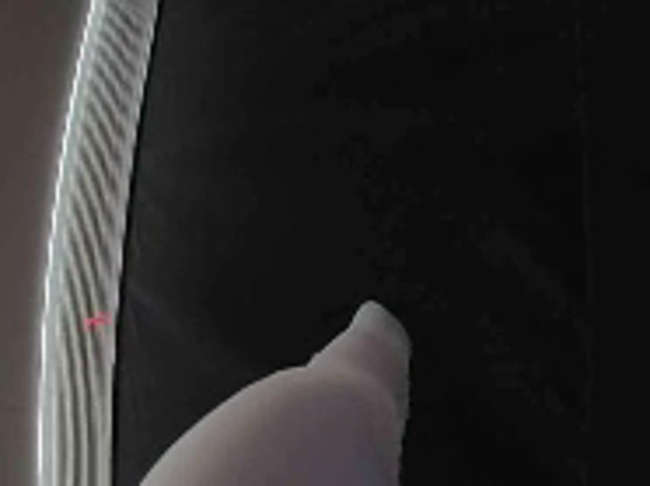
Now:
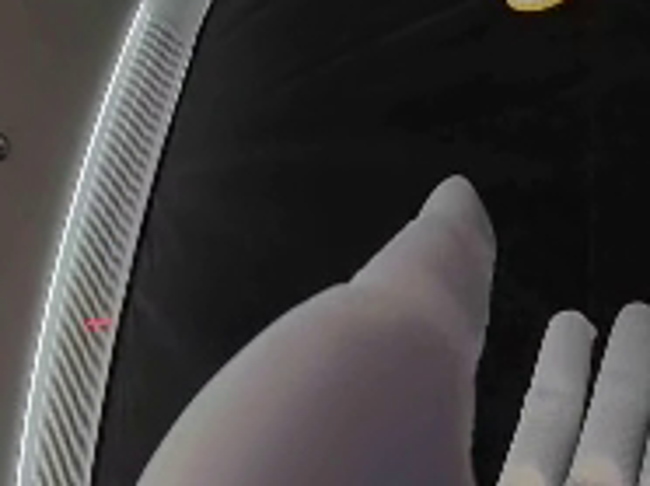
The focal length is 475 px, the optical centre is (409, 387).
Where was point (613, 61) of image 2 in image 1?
[592, 6]
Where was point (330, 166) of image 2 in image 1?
[312, 135]
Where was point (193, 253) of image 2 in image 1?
[184, 236]
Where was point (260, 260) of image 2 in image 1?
[252, 238]
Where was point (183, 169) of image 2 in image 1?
[161, 150]
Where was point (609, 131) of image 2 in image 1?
[593, 82]
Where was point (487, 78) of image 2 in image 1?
[465, 32]
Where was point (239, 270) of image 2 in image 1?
[232, 250]
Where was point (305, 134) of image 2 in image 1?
[283, 103]
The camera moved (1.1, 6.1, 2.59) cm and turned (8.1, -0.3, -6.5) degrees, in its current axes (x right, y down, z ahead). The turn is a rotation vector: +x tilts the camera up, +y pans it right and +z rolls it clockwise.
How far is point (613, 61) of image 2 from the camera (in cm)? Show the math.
Match in image 1: (592, 6)
Lens distortion: too large to triangulate
Estimated depth ≈ 58.4 cm
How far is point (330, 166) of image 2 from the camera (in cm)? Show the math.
Match in image 1: (312, 135)
Lens distortion: too large to triangulate
Estimated depth ≈ 86.0 cm
